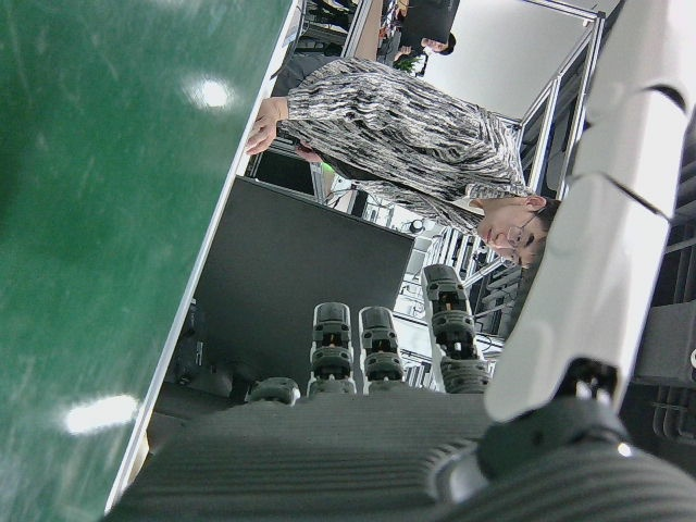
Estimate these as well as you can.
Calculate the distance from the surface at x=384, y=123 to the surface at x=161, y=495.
Straight-line distance, the surface at x=384, y=123 to the surface at x=161, y=495: 135.9 cm.
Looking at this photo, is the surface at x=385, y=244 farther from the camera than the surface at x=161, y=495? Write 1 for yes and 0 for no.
1
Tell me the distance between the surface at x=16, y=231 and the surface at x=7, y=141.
The straight-line distance between the surface at x=16, y=231 and the surface at x=7, y=141 is 2.3 cm.
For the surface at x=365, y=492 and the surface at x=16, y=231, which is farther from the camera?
Checking the surface at x=365, y=492 against the surface at x=16, y=231, the farther from the camera turns out to be the surface at x=16, y=231.
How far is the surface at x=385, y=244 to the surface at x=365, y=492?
The surface at x=385, y=244 and the surface at x=365, y=492 are 47.4 cm apart.
